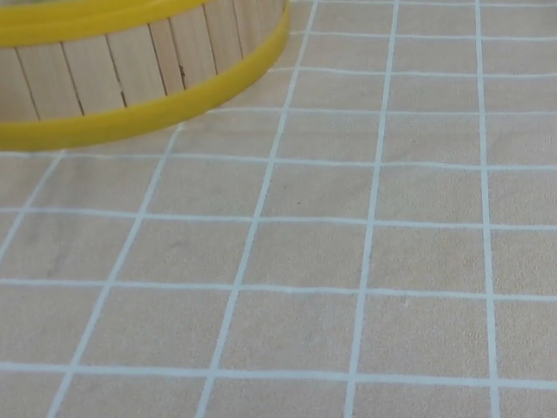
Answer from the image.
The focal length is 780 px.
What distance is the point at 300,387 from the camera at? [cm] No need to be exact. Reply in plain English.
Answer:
The point at 300,387 has a depth from the camera of 27 cm.
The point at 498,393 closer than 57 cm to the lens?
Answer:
Yes
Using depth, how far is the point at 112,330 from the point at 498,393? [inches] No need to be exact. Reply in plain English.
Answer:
The point at 112,330 and the point at 498,393 are 6 in apart.
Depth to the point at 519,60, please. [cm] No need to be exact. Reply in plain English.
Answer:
The point at 519,60 has a depth from the camera of 41 cm.
